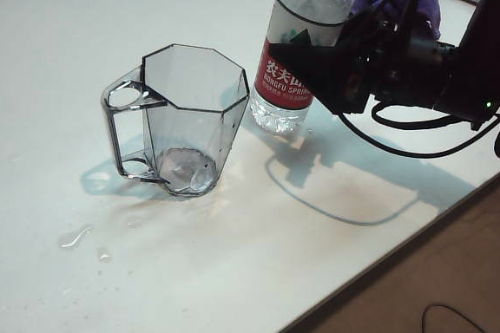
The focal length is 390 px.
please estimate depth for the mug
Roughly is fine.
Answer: It's 277 mm away.
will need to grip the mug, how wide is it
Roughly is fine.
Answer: I'd say 101 mm.
